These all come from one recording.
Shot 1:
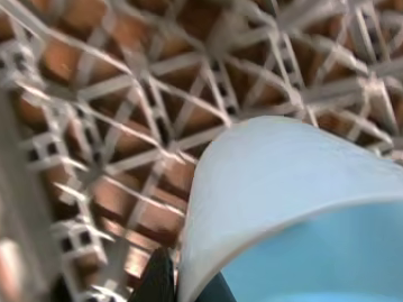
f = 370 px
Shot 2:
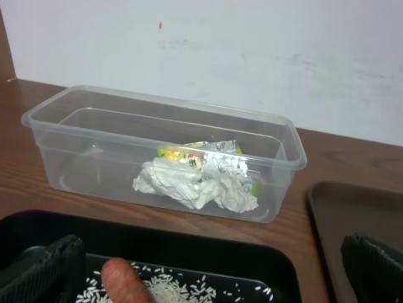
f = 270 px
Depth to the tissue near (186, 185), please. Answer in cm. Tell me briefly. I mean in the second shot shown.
Maybe 31.5 cm.
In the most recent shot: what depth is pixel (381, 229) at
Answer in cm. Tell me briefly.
About 35.1 cm from the camera.
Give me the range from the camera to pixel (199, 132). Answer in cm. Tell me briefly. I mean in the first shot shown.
Somewhere near 26.3 cm.
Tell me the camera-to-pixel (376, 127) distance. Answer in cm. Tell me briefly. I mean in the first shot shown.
The depth is 27.4 cm.
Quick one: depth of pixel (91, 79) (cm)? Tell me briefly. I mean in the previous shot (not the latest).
Maybe 25.2 cm.
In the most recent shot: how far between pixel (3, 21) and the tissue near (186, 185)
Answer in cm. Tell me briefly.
That's roughly 60.2 cm.
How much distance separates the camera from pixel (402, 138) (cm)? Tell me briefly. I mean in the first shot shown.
It's roughly 27.6 cm from the lens.
